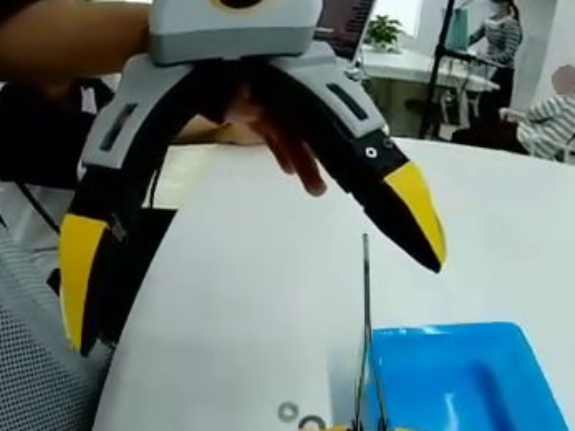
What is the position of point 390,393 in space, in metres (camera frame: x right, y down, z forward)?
(0.072, 0.132, 0.227)

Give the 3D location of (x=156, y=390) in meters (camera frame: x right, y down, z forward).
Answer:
(-0.111, 0.129, 0.239)

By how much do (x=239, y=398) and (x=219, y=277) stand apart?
0.456 ft

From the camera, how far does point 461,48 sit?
1.527 meters

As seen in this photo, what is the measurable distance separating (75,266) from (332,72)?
0.474 ft

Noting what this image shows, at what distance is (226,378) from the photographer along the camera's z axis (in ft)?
0.817

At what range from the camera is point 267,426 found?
0.213 metres

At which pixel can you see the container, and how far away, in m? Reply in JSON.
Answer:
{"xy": [506, 416], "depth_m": 0.190}

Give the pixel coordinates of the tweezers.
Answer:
[365,348]

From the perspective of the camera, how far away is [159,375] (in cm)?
25.1

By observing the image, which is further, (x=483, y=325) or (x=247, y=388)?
(x=247, y=388)

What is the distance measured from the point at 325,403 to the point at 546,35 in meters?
4.818

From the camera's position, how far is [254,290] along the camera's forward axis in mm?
332

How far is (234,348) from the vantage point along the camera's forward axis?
0.896 ft

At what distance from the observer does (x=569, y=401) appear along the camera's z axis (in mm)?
191

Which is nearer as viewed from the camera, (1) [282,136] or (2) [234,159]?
(1) [282,136]

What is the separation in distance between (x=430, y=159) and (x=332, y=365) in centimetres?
48.1

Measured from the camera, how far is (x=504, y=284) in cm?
32.4

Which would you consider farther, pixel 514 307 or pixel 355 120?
pixel 514 307
